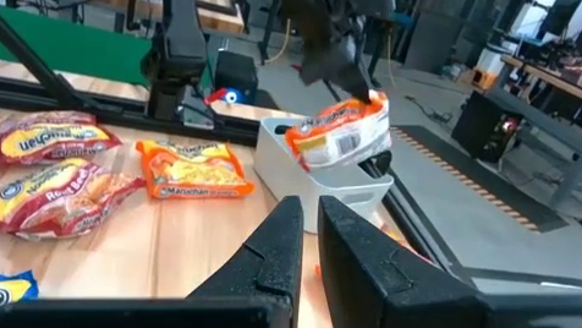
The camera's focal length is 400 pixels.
> Please tell me the depth of the spot at pixel <213, 256> as seen from the camera. (Unit: cm) Return JSON.
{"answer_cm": 45.2}
> The spot at pixel <482, 33> — depth? (Unit: cm) Return JSON.
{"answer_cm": 535.3}
> Tell me the distance between the camera and the orange-red noodle packet at pixel <342, 130>. (Unit: cm) Return JSON.
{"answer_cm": 47.3}
> Tell me which of the spot at pixel <60, 225> and the spot at pixel <160, 241> is more distant from the lens. Return JSON.
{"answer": "spot at pixel <160, 241>"}
> what is the distance from camera to the spot at pixel <395, 49> minus the distance to the spot at pixel <128, 88>
(Unit: cm) Return JSON.
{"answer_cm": 463.2}
